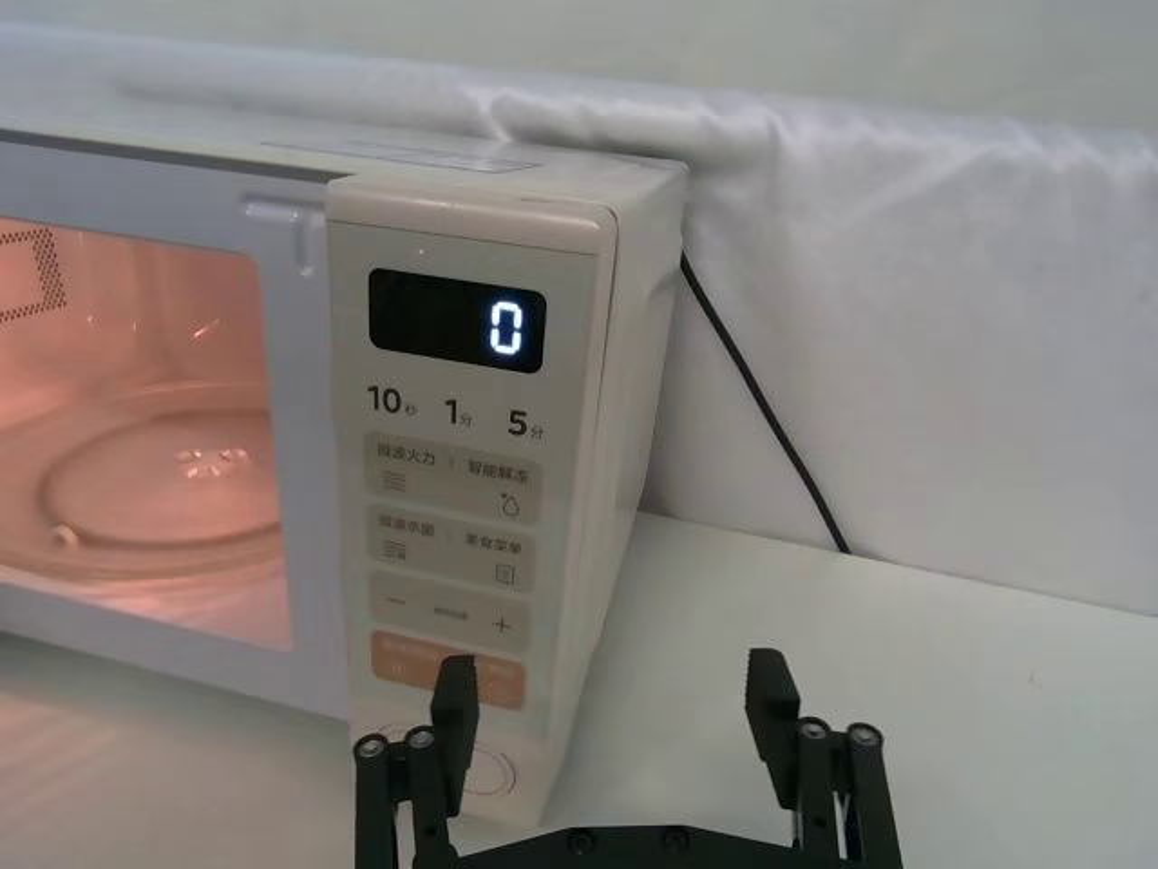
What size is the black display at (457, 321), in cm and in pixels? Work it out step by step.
True span: about 5.2 cm
Edge pixels: (370, 308), (544, 334)
Span in pixels = sqrt((544 - 370)^2 + (334 - 308)^2) = 176 px
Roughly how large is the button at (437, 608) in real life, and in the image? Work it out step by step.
True span: about 5.8 cm
Edge pixels: (371, 592), (529, 631)
Span in pixels = sqrt((529 - 371)^2 + (631 - 592)^2) = 163 px
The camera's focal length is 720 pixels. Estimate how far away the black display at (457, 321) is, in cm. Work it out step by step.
Distance = focal length * true span / span in pixels = 720 * 5.2 / 176 = 21.3 cm
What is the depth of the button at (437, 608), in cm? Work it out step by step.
Distance = focal length * true span / span in pixels = 720 * 5.8 / 163 = 25.6 cm
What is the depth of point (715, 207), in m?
0.447
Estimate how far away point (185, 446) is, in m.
0.455
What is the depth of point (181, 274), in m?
0.551
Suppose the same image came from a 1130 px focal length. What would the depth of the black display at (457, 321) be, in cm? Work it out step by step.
Distance = focal length * true span / span in pixels = 1130 * 5.2 / 176 = 33.4 cm
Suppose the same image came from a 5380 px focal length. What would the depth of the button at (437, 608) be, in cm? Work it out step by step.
Distance = focal length * true span / span in pixels = 5380 * 5.8 / 163 = 191.4 cm
